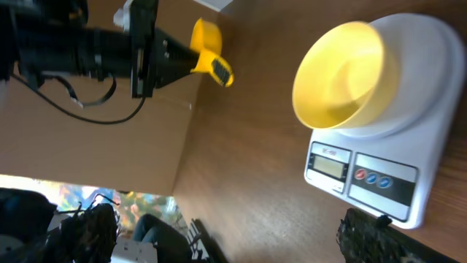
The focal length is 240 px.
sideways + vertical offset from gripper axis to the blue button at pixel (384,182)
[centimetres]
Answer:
Shift 16.0 cm right and 8.0 cm down.
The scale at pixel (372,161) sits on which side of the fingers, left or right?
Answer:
Going by the photo, right.
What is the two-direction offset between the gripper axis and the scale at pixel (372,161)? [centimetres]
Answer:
To line the gripper up with the scale at pixel (372,161) in its own frame, it should move 15.5 cm right and 6.8 cm down.
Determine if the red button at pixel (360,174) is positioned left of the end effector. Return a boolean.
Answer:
False
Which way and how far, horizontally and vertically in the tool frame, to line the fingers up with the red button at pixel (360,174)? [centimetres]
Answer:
Move the gripper 14.9 cm right and 8.7 cm down.
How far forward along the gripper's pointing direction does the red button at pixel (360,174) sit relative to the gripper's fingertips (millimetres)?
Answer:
157 mm forward.
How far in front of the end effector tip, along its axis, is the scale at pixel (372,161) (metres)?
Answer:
0.153 m.
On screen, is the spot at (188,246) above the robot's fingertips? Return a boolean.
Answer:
False.
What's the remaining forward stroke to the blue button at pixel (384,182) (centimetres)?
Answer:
13.2 cm more.
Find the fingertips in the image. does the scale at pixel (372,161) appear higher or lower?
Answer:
In the image, the scale at pixel (372,161) appears higher than the fingertips.
